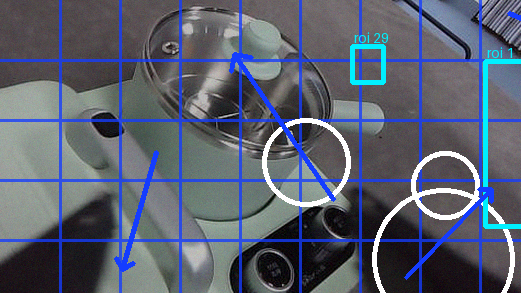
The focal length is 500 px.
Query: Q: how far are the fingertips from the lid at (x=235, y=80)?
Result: Approx. 25.7cm
